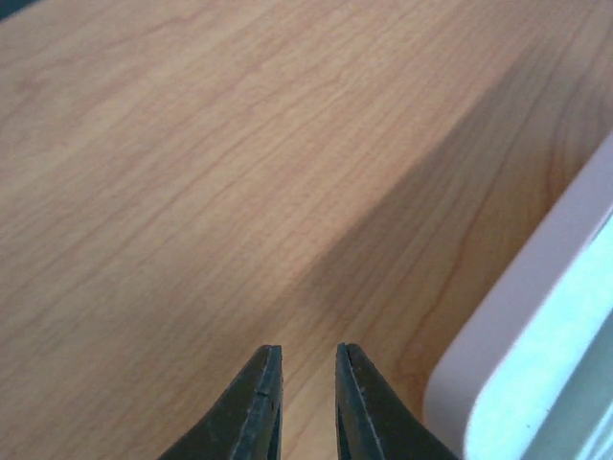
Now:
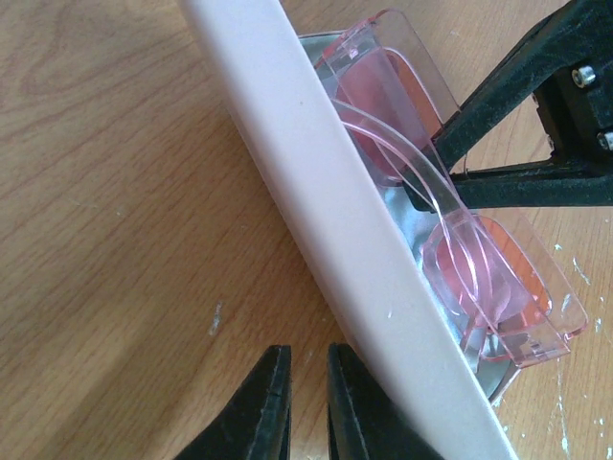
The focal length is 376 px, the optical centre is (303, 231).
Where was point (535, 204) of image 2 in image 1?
out of view
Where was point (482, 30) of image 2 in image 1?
out of view
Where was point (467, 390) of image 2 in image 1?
out of view
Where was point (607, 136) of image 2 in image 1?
out of view
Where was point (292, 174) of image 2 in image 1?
out of view
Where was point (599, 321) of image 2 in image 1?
out of view
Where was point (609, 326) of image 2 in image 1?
out of view
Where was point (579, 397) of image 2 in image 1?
out of view
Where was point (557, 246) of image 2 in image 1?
out of view
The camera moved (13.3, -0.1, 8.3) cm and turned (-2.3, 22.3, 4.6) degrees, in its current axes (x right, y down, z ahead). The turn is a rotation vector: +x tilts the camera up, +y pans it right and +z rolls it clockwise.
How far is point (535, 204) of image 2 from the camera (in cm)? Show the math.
Match in image 1: out of view, so can't triangulate
Estimated depth ≈ 12.9 cm
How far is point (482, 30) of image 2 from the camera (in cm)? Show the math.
Match in image 1: out of view, so can't triangulate
Estimated depth ≈ 24.5 cm
